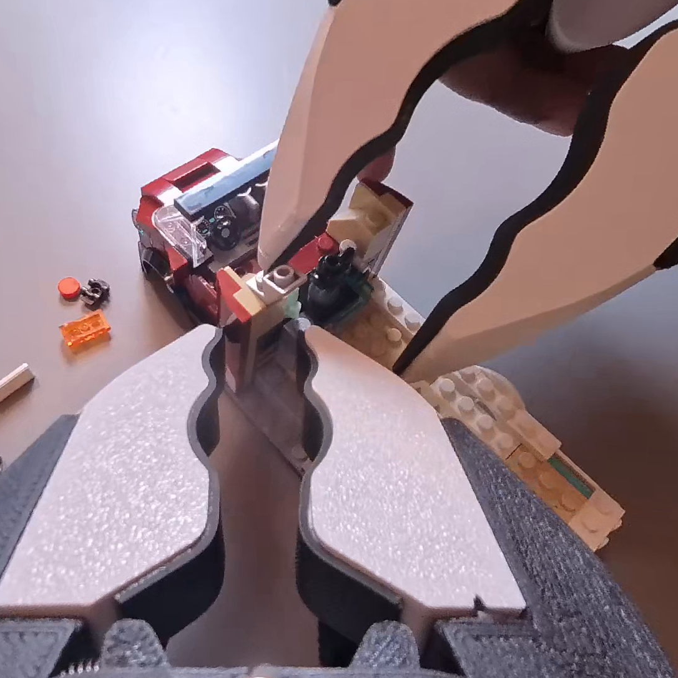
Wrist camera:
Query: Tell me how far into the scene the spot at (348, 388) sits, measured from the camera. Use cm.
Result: Its depth is about 10.4 centimetres.
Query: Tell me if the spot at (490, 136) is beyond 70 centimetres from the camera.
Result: No
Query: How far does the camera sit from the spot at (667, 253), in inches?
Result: About 4.3 inches.
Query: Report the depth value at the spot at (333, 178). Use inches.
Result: It's about 4.4 inches away.
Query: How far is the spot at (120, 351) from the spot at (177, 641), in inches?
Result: Straight line: 3.8 inches.
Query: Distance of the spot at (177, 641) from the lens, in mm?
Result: 135 millimetres or so.
